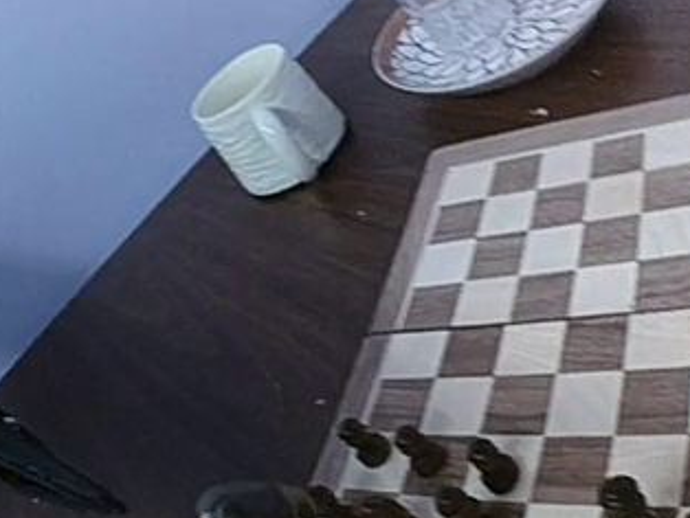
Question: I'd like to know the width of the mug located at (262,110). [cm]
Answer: 9.3 centimetres

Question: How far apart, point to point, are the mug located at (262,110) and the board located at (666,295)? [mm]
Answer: 329 millimetres

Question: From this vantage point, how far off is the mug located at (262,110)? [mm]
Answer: 539 millimetres

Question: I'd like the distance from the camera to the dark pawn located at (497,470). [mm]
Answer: 274 millimetres

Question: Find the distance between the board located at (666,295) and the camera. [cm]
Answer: 28.2 centimetres

